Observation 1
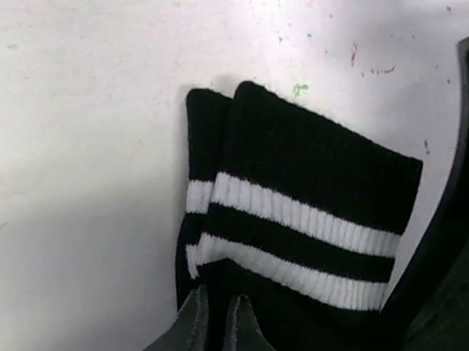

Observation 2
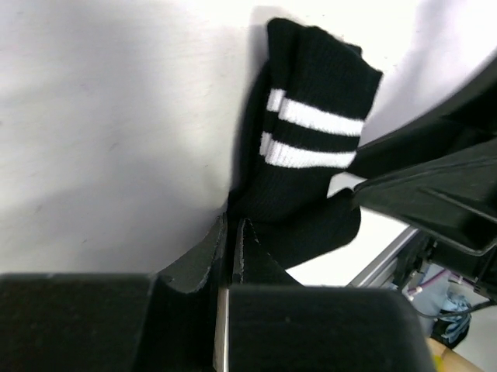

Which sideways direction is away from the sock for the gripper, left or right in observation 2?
left

